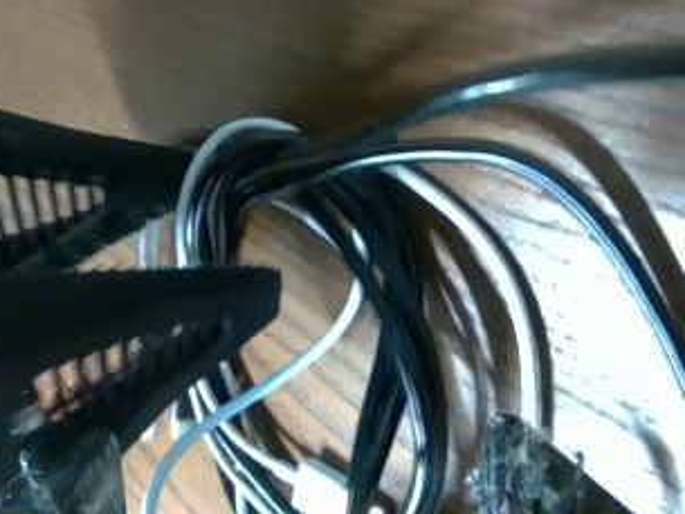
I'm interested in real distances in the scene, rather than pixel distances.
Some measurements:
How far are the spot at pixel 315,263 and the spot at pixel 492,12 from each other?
My estimate is 7.3cm.
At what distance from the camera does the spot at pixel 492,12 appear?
Approximately 12.9cm.
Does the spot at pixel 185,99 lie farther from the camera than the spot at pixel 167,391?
yes
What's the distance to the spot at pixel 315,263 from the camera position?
It's roughly 17.7cm from the lens.
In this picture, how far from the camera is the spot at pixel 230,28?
Looks like 17.8cm.
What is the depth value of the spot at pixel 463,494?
Roughly 16.2cm.
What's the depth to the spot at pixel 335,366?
About 18.2cm from the camera.
